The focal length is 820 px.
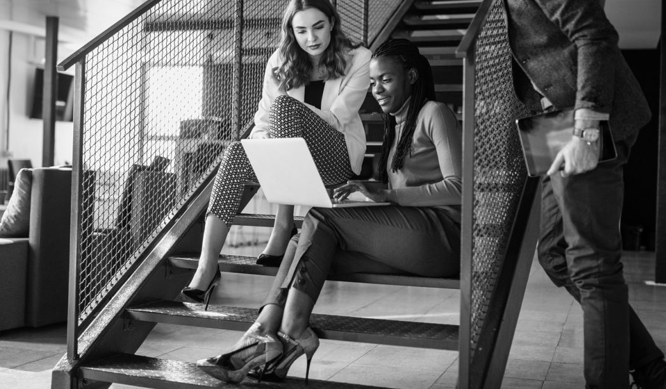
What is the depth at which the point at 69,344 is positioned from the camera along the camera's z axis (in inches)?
101

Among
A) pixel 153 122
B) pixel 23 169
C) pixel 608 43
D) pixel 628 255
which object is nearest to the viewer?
pixel 608 43

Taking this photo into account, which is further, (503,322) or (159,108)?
(159,108)

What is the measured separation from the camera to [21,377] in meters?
3.15

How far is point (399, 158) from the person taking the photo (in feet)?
8.75

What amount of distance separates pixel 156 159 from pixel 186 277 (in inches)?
19.2

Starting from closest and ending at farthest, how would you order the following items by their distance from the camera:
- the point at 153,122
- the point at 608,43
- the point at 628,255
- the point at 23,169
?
the point at 608,43
the point at 153,122
the point at 23,169
the point at 628,255

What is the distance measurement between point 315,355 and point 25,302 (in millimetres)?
1580

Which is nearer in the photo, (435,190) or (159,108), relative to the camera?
(435,190)

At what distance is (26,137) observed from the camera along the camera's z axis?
1258 cm

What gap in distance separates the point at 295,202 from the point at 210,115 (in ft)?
3.56

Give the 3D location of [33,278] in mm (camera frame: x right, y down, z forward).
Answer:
(-1540, 434, 4137)

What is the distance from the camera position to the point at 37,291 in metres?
4.14

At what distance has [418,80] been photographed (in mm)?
2667

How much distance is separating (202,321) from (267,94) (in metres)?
0.94

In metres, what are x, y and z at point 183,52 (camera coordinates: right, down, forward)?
(-0.59, -0.56, 3.21)

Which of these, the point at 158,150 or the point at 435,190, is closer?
the point at 435,190

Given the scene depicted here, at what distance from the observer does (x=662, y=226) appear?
6802 millimetres

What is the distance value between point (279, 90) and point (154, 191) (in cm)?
63

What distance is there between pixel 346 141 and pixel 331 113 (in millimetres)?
113

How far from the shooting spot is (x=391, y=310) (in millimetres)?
5118

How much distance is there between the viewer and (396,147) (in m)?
2.68

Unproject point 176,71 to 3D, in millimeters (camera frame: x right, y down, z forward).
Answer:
(-627, -492, 3242)
